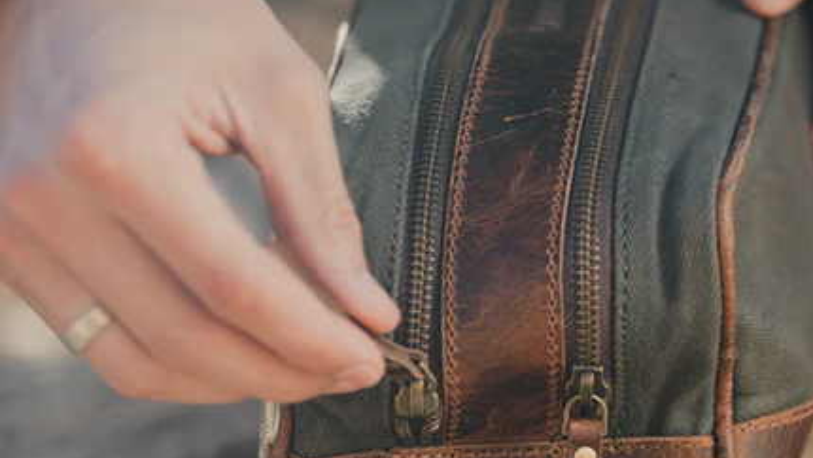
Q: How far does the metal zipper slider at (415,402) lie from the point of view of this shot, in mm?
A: About 466 millimetres.
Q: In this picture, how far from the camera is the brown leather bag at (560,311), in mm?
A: About 465 millimetres.
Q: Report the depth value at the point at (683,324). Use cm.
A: About 46.5 centimetres.
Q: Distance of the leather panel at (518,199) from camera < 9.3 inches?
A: No.
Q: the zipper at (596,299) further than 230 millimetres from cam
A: Yes.
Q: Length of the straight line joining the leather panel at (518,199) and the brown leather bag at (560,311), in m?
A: About 0.032 metres.
